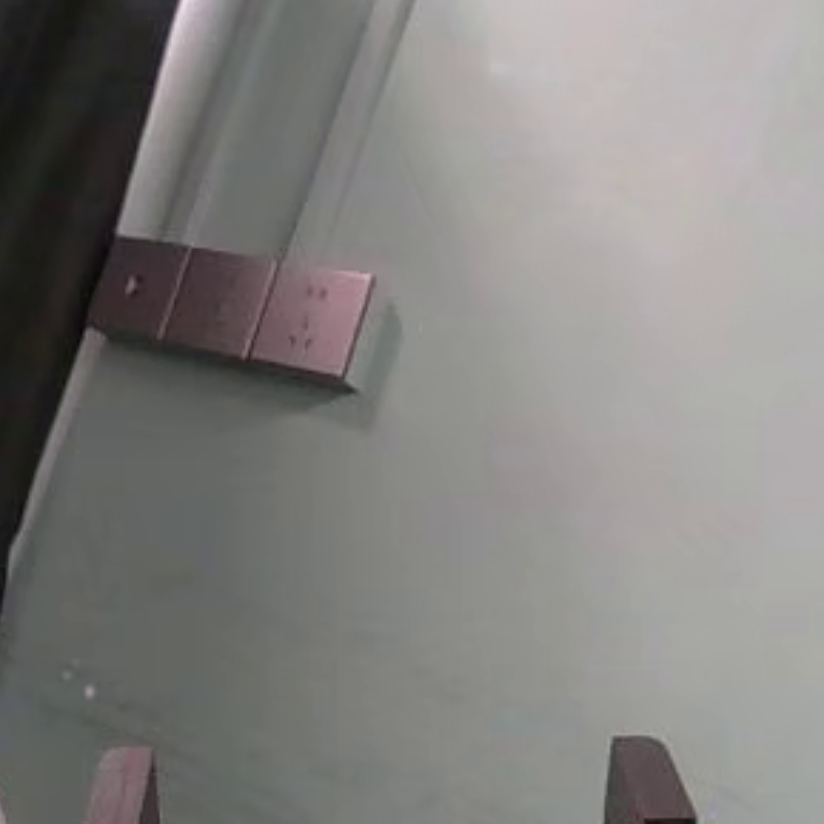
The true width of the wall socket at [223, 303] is 0.09m.
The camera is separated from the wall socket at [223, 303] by 0.91m.
